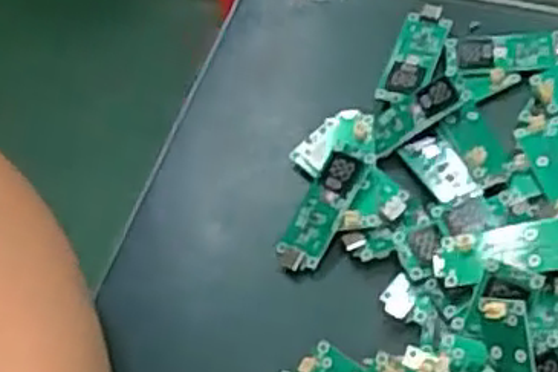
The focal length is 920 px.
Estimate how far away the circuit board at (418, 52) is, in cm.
37.2
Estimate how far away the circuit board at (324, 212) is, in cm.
33.7
